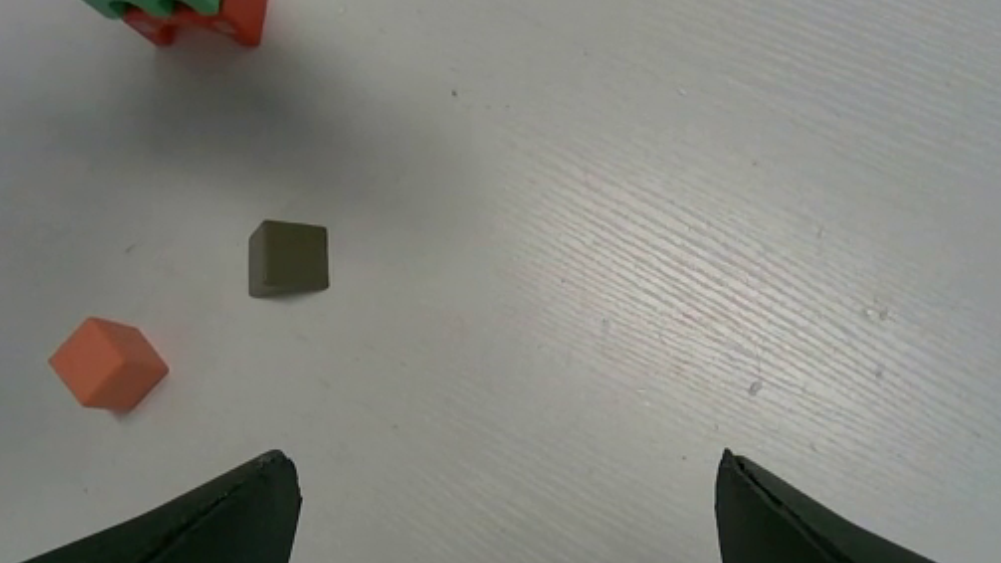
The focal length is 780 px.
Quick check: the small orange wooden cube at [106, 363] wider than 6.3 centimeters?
Nope.

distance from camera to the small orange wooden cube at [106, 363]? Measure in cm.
33.8

